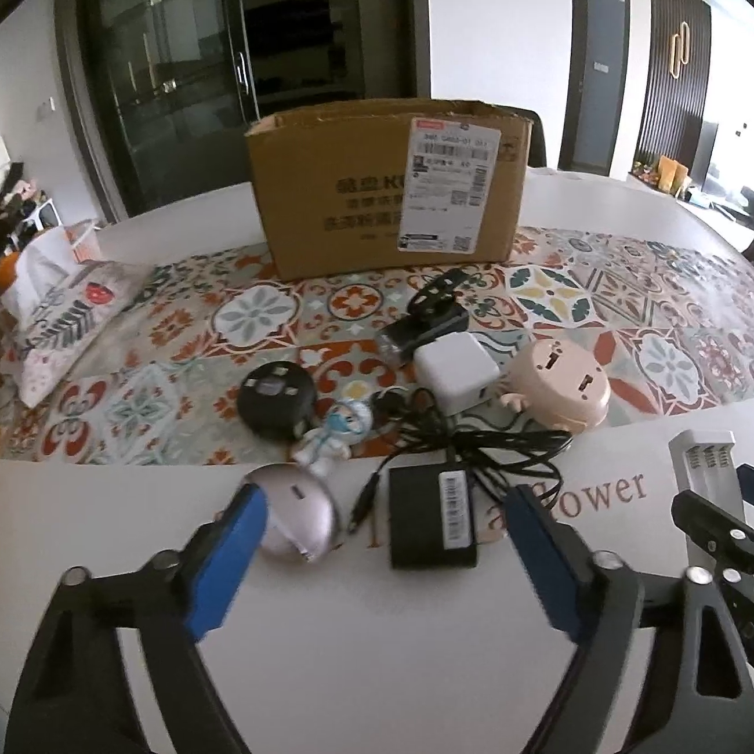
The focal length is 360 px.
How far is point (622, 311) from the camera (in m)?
0.288
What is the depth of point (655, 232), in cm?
41.3
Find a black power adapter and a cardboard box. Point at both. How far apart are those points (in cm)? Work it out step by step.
Black power adapter: at (432, 527), depth ≈ 15.6 cm
Cardboard box: at (332, 169), depth ≈ 24.0 cm
Gap in the image plane ≈ 24.8 cm
Depth gap = 24.0 - 15.6 = 8.4 cm
Distance = sqrt(gap in the image plane^2 + depth gap^2) = sqrt(24.8^2 + 8.4^2) = 26.2 cm
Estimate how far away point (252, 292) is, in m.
0.323
